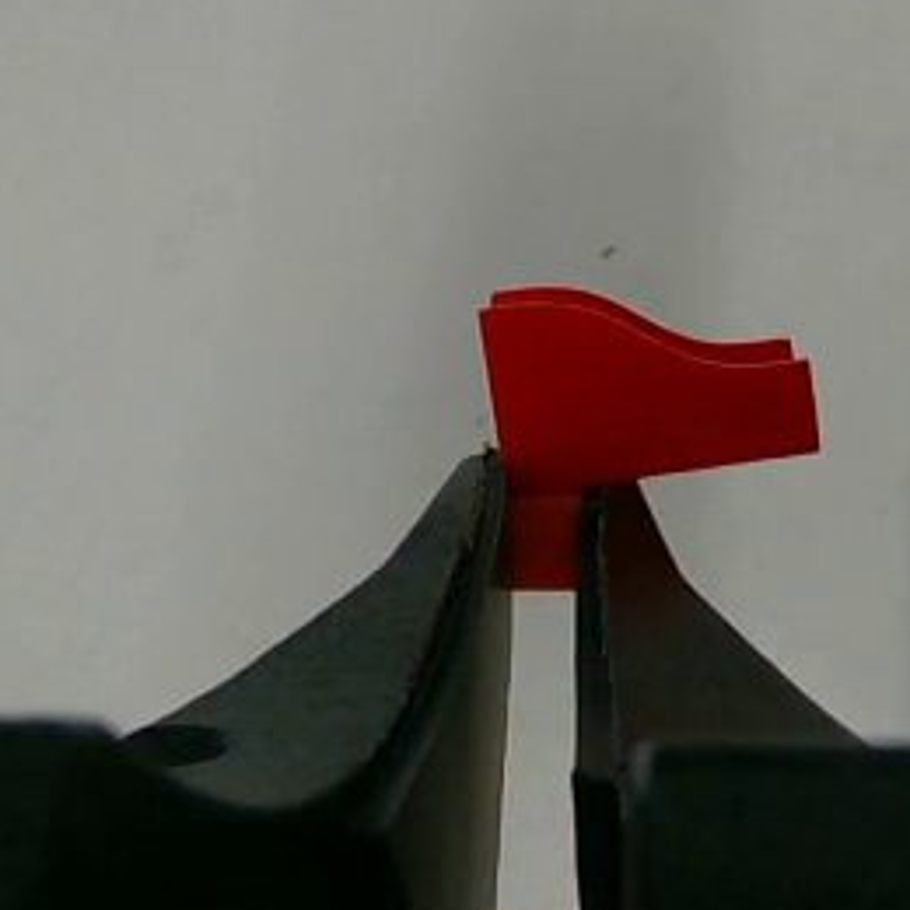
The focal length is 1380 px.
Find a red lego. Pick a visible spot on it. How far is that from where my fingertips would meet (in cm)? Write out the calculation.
Where the fingertips would meet: at (549, 490), depth ≈ 14.9 cm
Red lego: at (645, 390), depth ≈ 13.9 cm
Forward = object depth − fingertip depth = 13.9 − 14.9 = -1.0 cm
Right of the fingertips ≈ 1.0 cm
Down from the fingertips ≈ -1.1 cm
Straight-line distance = √(forward² + right² + down²) = √((-1.0)² + 1.0² + (-1.1)²) = 1.8 cm
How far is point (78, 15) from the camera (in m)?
0.45
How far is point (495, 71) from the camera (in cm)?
40.4
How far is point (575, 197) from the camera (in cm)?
39.0
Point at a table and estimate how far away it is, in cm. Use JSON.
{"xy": [15, 5], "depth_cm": 45.1}
